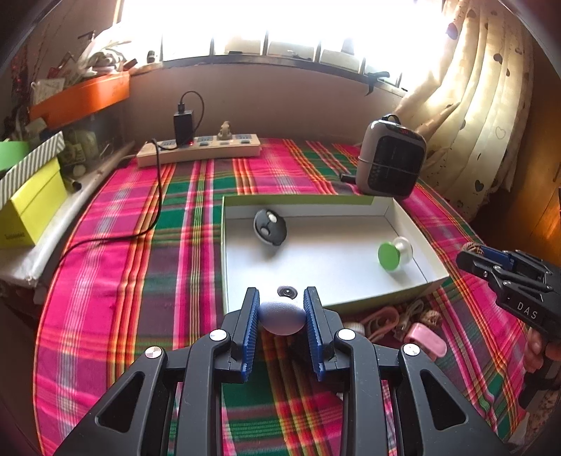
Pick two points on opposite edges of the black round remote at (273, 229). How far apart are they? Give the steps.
Real size ≈ 4.1 cm
Edge pixels: (254, 215), (285, 239)
Apparent size = √((285 - 254)² + (239 - 215)²) = 39 px
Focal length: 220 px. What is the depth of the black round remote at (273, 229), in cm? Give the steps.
Distance = focal length × real size / apparent size = 220 × 4.1 / 39 = 23.1 cm
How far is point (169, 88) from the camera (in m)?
0.399
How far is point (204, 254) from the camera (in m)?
0.217
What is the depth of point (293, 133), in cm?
54.4
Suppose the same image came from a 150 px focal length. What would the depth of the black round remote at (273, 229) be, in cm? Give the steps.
Distance = focal length × real size / apparent size = 150 × 4.1 / 39 = 15.8 cm
